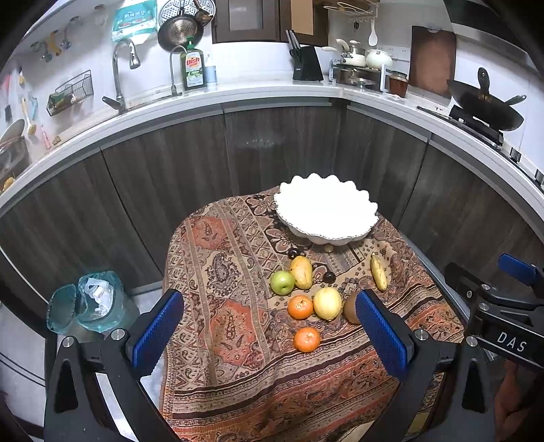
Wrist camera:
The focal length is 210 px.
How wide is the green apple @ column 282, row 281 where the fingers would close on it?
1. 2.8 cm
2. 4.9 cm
2

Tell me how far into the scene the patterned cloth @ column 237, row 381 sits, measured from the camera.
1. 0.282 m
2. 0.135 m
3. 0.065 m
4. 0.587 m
1

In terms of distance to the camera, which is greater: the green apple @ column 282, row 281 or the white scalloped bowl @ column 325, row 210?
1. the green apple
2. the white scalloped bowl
2

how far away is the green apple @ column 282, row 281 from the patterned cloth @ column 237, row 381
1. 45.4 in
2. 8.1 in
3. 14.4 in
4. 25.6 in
2

